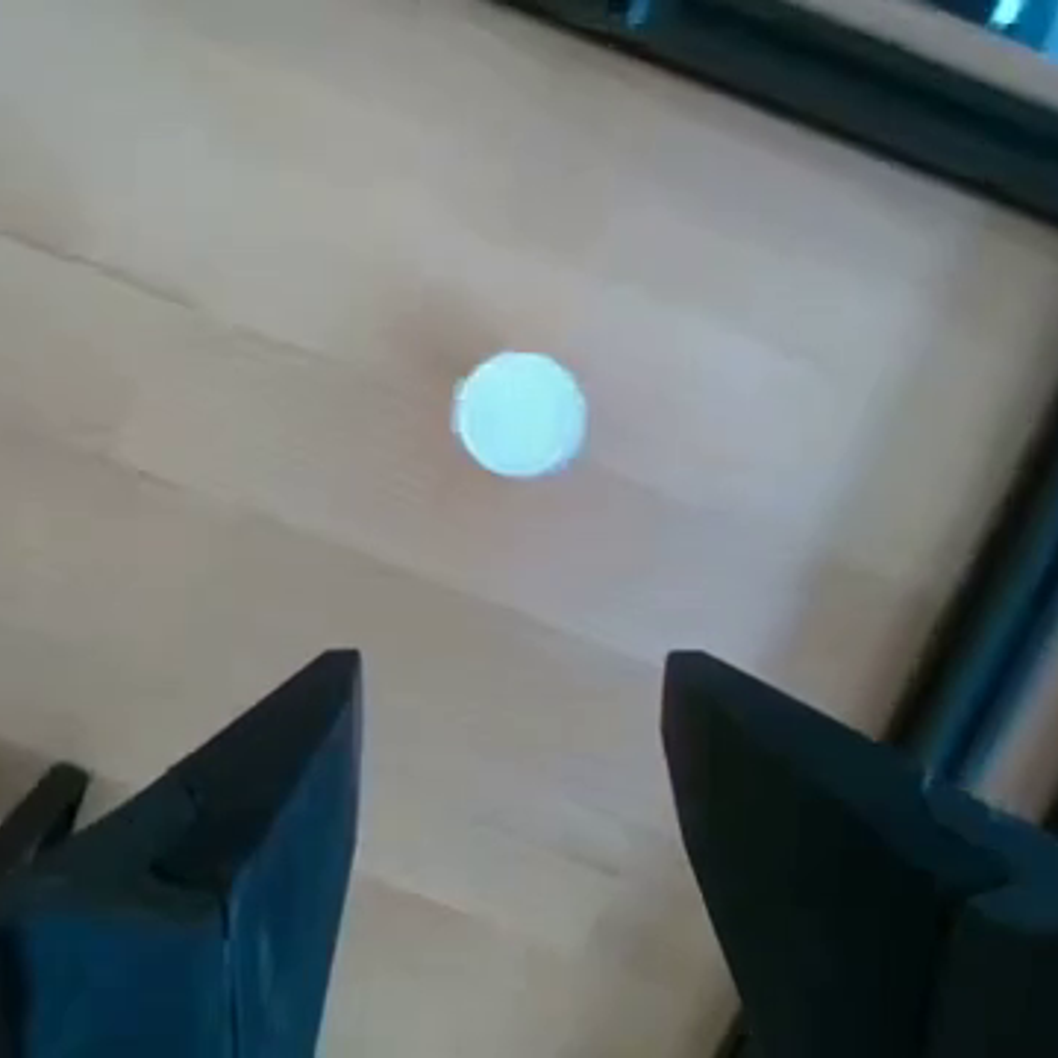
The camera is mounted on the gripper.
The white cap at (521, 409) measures 3 centimetres across.
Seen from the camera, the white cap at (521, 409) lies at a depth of 20 centimetres.
